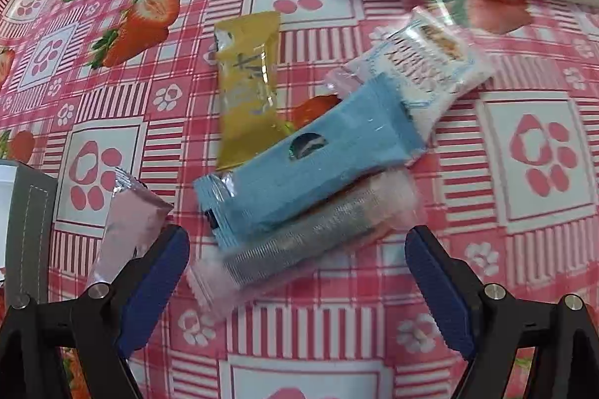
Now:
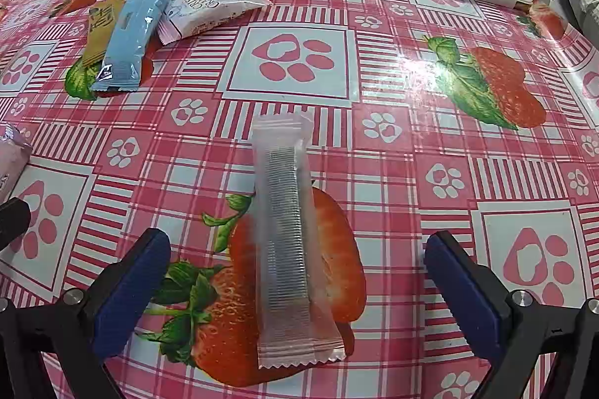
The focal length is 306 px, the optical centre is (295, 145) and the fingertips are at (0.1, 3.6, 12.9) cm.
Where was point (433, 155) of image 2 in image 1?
out of view
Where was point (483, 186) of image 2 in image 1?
out of view
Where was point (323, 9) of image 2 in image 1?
[535, 59]
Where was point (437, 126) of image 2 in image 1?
out of view
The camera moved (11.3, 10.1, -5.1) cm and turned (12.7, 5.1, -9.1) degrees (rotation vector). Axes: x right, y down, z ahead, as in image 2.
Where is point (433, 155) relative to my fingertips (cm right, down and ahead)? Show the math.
In image 1: out of view, so can't triangulate
Estimated depth: about 13.3 cm
Right of the camera: about 6.4 cm
Down from the camera: about 0.5 cm
From the fingertips = (right, down, depth) - fingertips = (6.4, 0.5, 13.3) - (0.1, 3.6, 12.9) = (6.3, -3.1, 0.4) cm
Would closing now pinch that exact spot? no
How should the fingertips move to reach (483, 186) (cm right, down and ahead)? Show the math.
In image 1: out of view, so can't triangulate
Estimated depth: about 12.3 cm
Right of the camera: about 8.8 cm
Down from the camera: about 1.9 cm
From the fingertips = (right, down, depth) - fingertips = (8.8, 1.9, 12.3) - (0.1, 3.6, 12.9) = (8.7, -1.7, -0.6) cm
Would closing now pinch that exact spot? no
